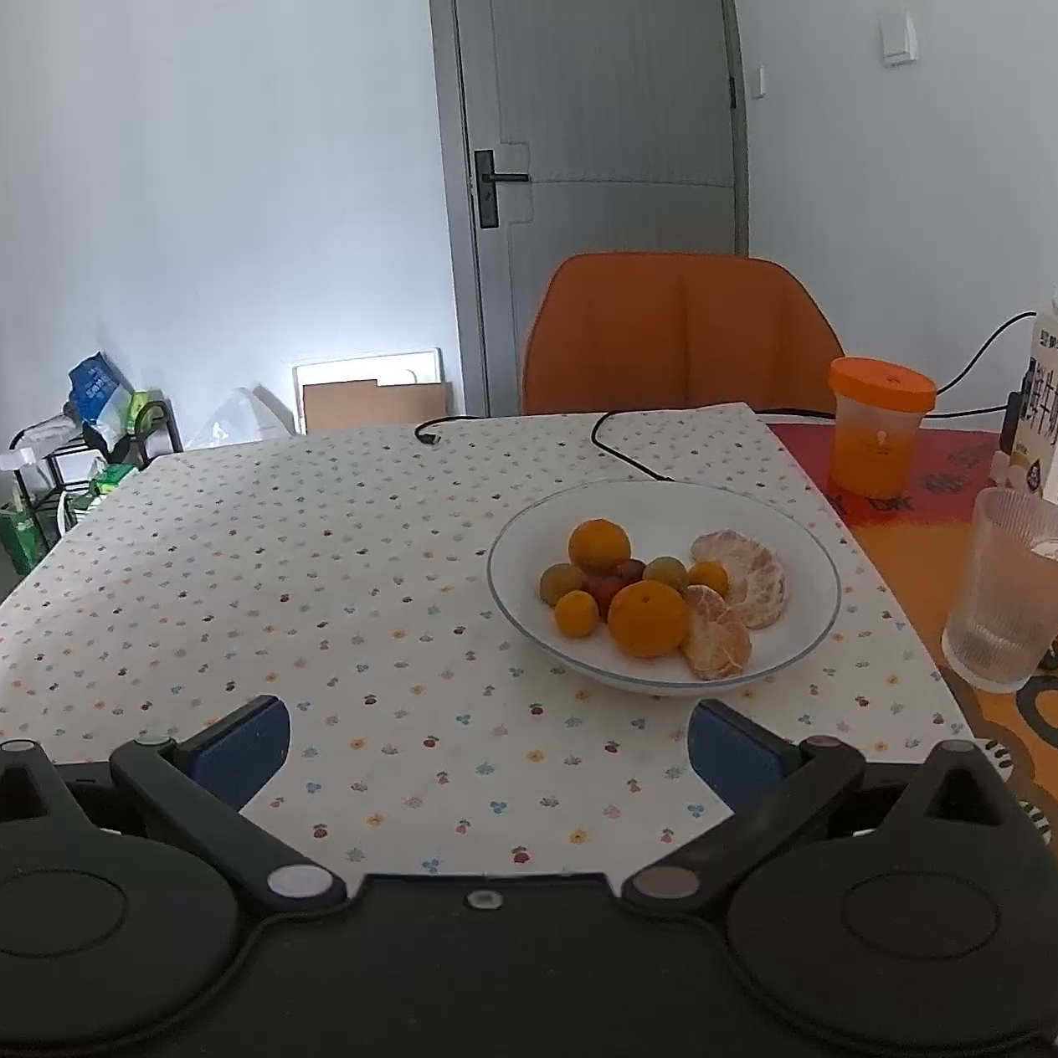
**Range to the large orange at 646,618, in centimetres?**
It's 31.4 centimetres away.

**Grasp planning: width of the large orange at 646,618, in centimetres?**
Approximately 4.3 centimetres.

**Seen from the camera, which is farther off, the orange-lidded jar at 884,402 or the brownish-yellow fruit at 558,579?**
The orange-lidded jar.

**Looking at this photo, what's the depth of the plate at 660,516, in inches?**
The plate at 660,516 sits about 16.6 inches away.

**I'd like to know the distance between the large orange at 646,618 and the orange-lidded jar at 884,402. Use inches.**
approx 12.1 inches

